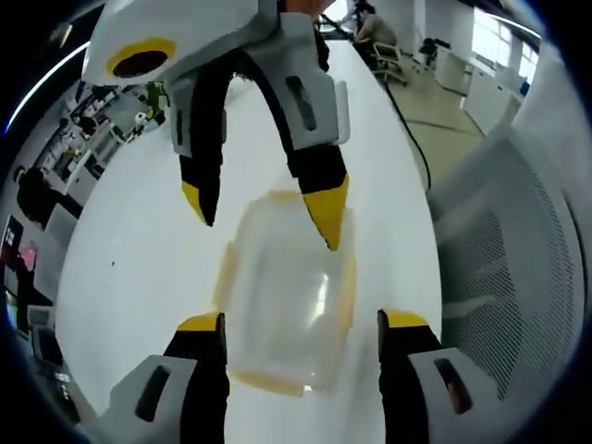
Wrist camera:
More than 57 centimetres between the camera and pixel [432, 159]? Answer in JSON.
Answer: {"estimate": true}
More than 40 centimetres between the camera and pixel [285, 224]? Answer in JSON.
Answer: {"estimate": false}
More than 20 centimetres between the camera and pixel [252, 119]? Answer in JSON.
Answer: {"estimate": true}
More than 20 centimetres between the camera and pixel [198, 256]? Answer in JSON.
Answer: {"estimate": true}
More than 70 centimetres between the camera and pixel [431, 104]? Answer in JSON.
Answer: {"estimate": true}
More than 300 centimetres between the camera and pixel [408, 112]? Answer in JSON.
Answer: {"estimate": false}
